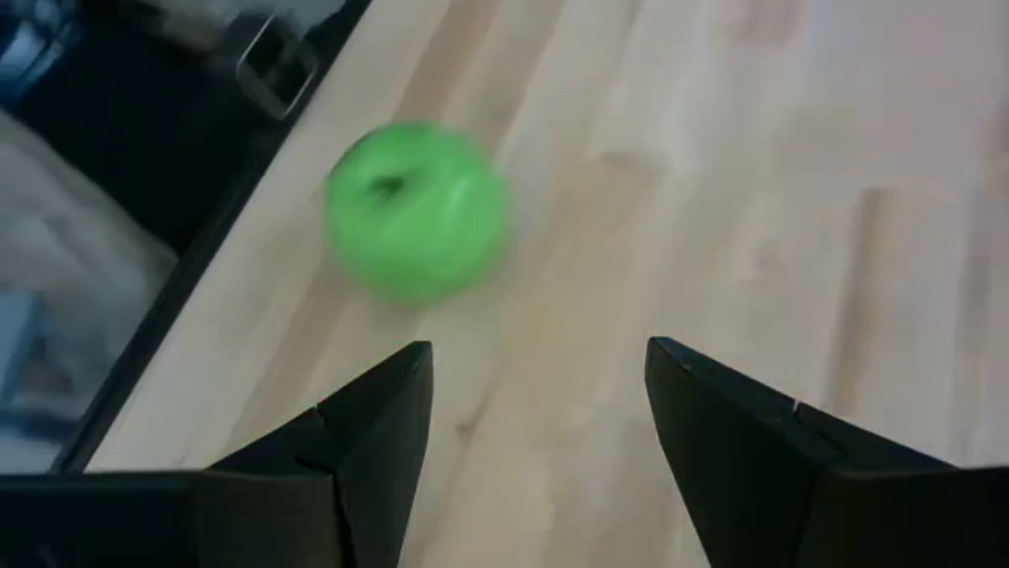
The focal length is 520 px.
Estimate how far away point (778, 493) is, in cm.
6.5
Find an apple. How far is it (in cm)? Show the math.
Position in the image: (417, 212)
Edge pixels: (360, 140), (472, 285)
Apparent size = √((472 - 360)² + (285 - 140)²) = 183 px
Physical size ≈ 7.7 cm
Depth = focal length × physical size / apparent size = 520 × 7.7 / 183 = 21.9 cm
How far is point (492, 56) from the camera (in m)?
0.318
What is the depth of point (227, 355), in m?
0.270
